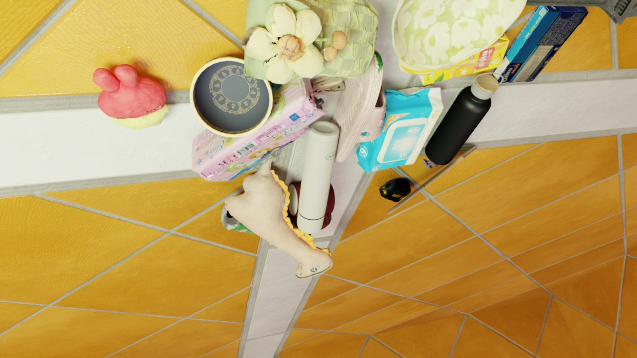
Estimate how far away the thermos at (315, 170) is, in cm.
82.0
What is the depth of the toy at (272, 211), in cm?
91.7
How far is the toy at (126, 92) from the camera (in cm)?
62.9
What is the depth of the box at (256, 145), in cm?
72.9
